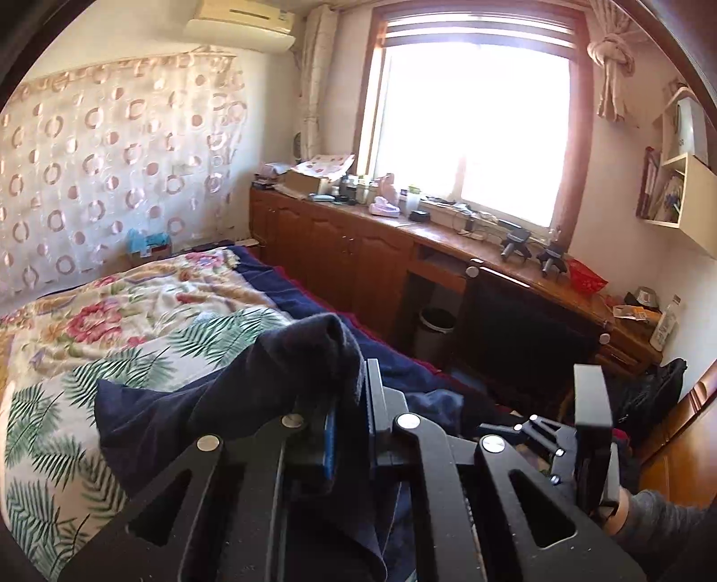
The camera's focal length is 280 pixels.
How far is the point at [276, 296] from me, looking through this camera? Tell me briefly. I'd estimate 1.04 m.
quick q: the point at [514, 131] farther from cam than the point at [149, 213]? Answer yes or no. no
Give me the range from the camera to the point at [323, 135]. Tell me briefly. It's roughly 1.83 m from the lens.
